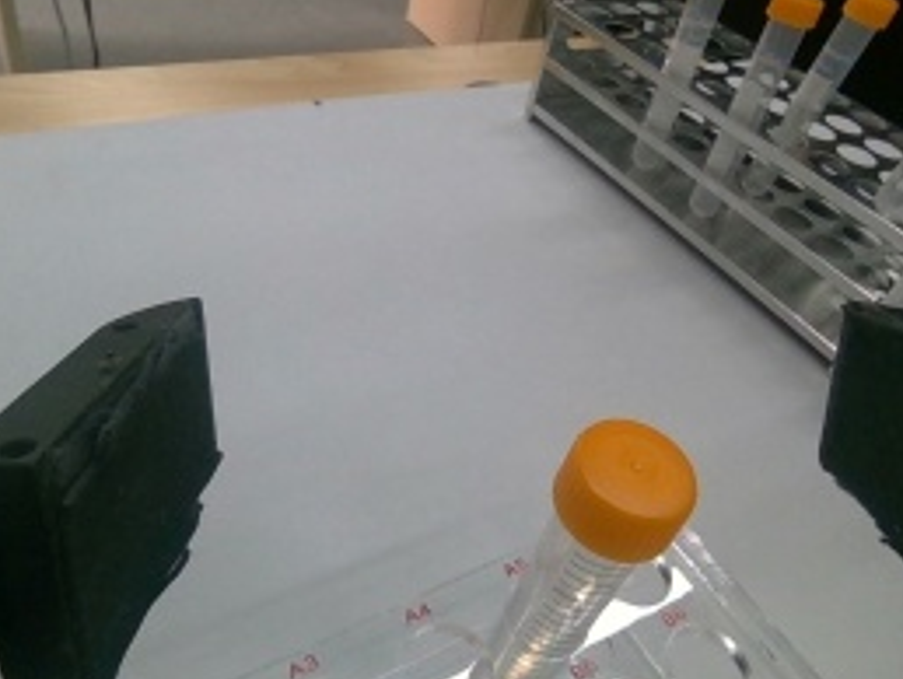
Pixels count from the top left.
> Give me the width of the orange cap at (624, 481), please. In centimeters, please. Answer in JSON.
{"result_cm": 2.0}
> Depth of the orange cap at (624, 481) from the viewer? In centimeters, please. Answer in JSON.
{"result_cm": 11.8}
